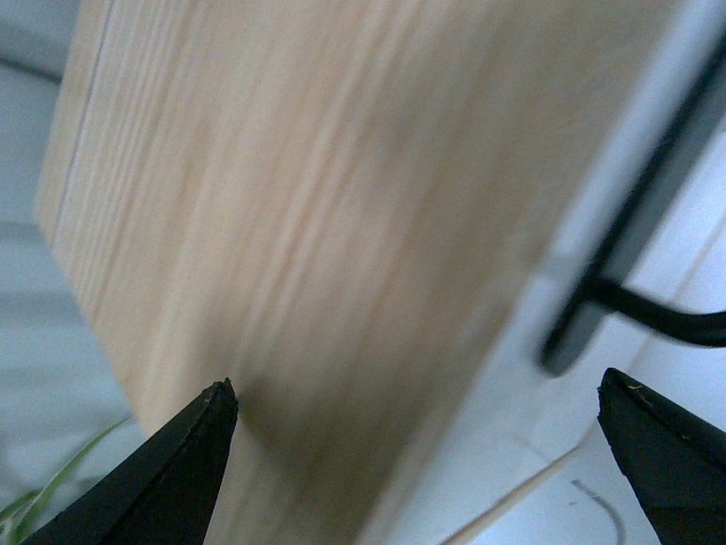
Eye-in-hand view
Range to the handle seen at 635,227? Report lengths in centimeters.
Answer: 8.5 cm.
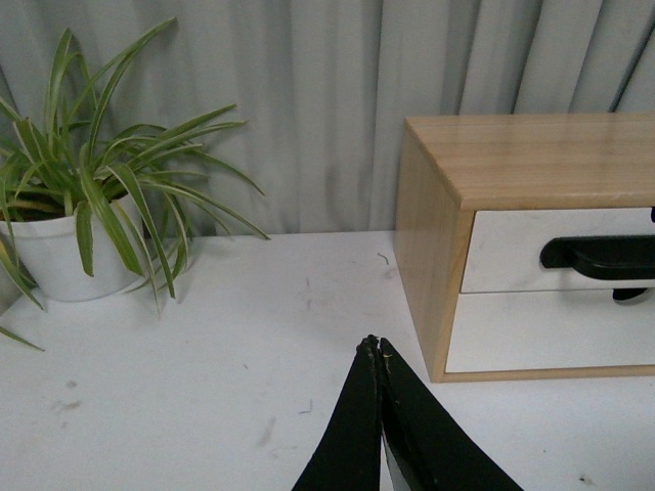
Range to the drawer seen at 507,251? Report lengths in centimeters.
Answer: 33.2 cm.
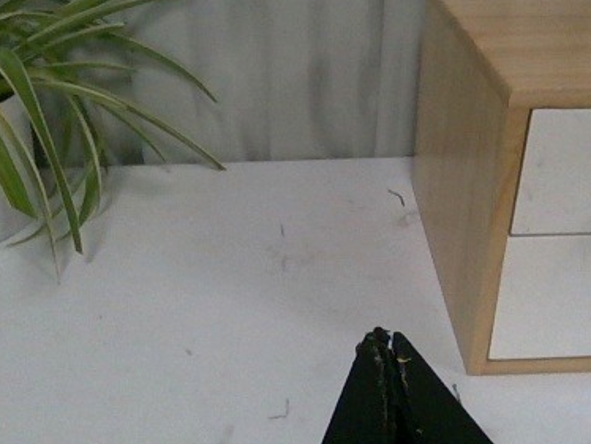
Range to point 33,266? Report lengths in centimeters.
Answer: 55.3 cm.
